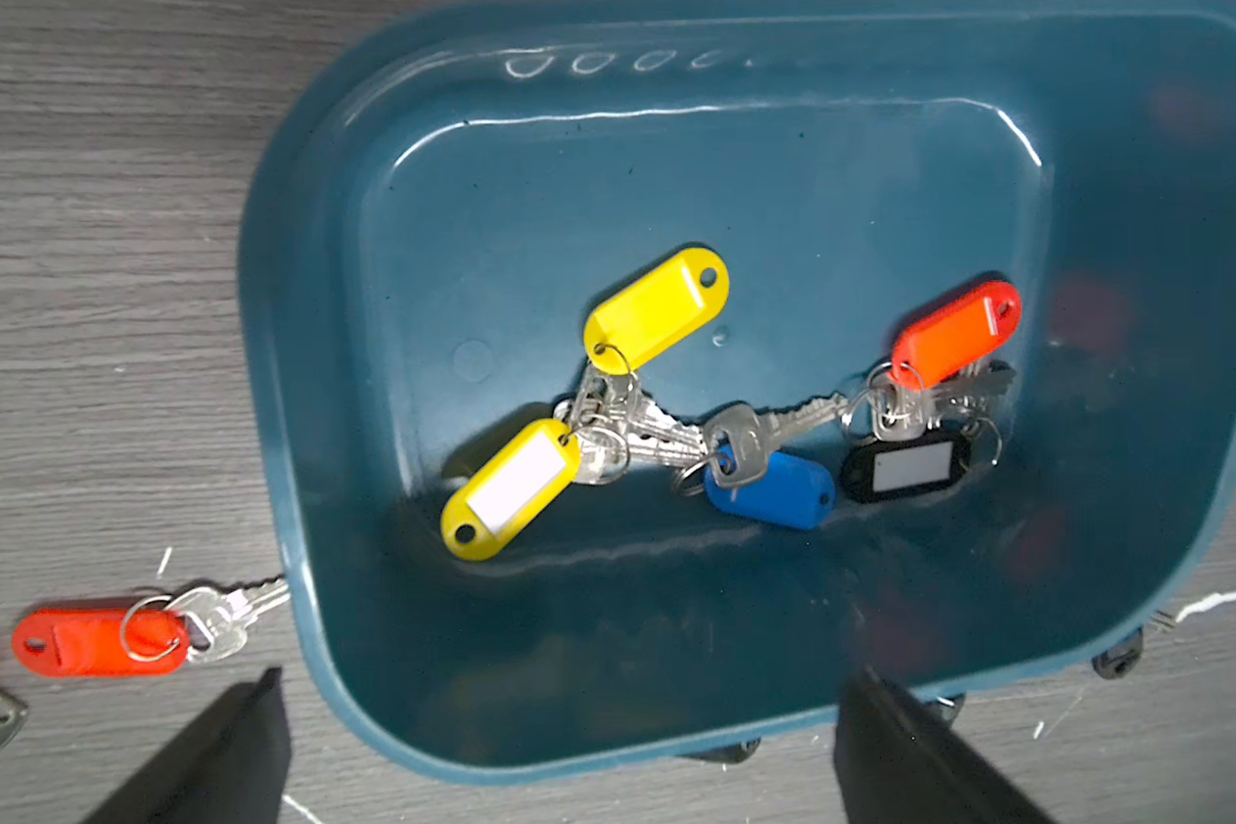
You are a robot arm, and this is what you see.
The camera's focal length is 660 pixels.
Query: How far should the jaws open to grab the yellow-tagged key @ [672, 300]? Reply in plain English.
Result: In reality, the yellow-tagged key @ [672, 300] is 2.1 cm wide.
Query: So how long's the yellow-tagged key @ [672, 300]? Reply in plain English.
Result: The overall length of the yellow-tagged key @ [672, 300] works out to 4.9 cm.
